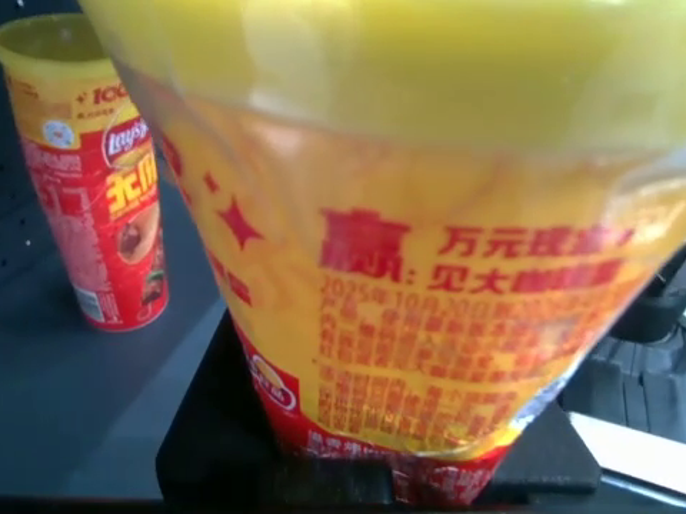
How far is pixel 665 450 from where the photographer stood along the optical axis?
0.402 meters

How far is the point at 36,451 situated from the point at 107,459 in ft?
0.122

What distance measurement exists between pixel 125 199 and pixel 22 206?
10.9 centimetres

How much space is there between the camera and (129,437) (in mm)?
260

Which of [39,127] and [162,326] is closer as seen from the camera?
[39,127]

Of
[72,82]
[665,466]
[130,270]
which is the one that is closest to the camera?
[72,82]

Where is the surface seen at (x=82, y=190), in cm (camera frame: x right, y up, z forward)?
(-13.4, 3.4, 23.0)

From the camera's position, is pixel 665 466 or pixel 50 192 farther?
pixel 665 466

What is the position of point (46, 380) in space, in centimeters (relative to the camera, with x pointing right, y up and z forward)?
(-18.0, -7.5, 26.9)

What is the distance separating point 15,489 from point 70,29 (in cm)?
23.2

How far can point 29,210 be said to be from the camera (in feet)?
1.011

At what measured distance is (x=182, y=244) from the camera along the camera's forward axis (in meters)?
0.392

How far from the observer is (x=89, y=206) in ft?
0.775

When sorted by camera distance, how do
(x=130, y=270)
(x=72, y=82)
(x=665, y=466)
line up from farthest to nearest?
(x=665, y=466) → (x=130, y=270) → (x=72, y=82)

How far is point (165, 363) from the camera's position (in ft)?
0.986

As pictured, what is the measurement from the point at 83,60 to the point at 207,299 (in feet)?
0.627

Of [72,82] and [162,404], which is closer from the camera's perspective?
[72,82]

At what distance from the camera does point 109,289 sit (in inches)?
10.85

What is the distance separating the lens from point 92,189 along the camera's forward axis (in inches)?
9.13

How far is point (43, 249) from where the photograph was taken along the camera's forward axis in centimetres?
32.9

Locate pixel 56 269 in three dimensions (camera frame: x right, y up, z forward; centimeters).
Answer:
(-21.2, -0.9, 32.9)

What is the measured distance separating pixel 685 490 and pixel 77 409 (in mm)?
444

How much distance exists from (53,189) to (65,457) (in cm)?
14.5
